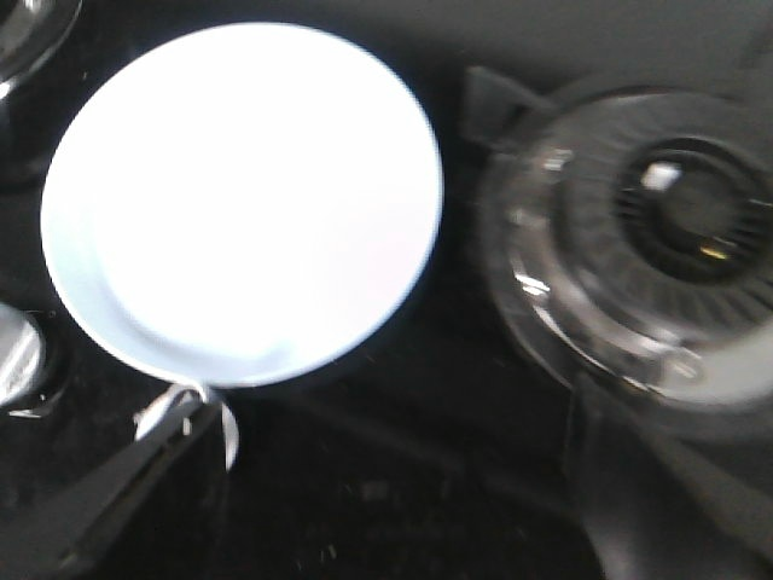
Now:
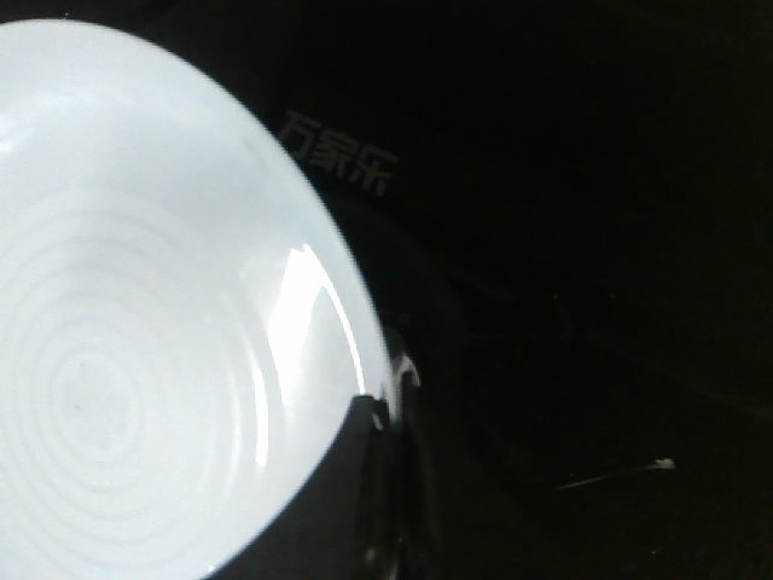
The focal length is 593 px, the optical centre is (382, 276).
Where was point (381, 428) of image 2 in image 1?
on the gripper
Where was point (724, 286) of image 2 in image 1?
[435, 352]
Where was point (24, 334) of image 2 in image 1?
out of view
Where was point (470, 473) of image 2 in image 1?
on the gripper
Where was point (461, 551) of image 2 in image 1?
on the gripper
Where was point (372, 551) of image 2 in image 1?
on the gripper
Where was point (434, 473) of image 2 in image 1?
on the gripper
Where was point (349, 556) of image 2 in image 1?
on the gripper
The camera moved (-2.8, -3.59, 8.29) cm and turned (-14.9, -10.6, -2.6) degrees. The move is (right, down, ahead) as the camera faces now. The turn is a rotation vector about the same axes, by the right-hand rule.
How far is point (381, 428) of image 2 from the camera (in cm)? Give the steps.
Same point in image 1: it moves with the camera, so can't triangulate
Depth by eye ≈ 9.7 cm
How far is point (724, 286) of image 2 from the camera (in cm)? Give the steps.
Same point in image 1: (435, 352)
Lens distortion: small
Corrected for the turn = (435, 352) rotated by (14.9, 10.6, 2.6) degrees = (549, 201)
Parallax in x = 549 - 724 = -175 px
Pixels from centre = 549 - 382 = 167 px
Depth = (focal length · move right - pixels from centre · move ahead) / parallax = (593 · (-2.8) - 167 · 8.29) / (-175) = (-1660.4 - 1384.43) / (-175) = -3044.83 / (-175) = 17.4 cm
